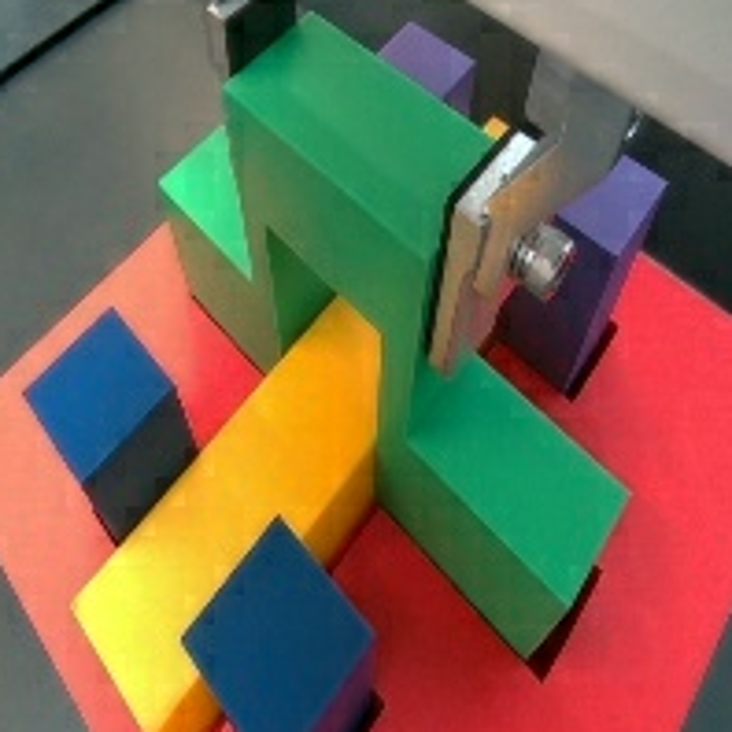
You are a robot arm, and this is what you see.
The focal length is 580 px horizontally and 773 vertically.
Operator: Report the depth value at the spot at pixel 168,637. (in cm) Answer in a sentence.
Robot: The z-distance from the camera to the spot at pixel 168,637 is 14 cm.
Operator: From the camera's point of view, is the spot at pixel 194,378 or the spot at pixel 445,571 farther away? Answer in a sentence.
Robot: Of the spot at pixel 445,571 and the spot at pixel 194,378, the more remote from the camera is the spot at pixel 194,378.
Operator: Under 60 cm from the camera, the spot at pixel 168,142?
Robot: yes
